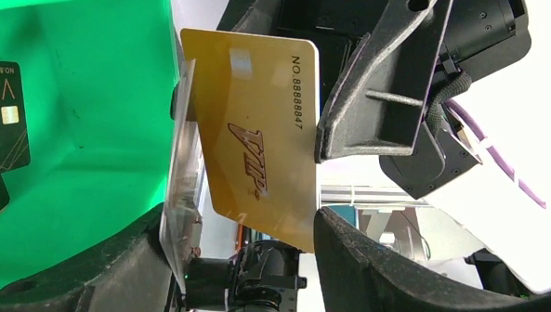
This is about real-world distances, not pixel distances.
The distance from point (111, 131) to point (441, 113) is 23.0 centimetres.
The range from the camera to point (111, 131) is 24.7 centimetres.
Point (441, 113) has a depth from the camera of 30.0 centimetres.
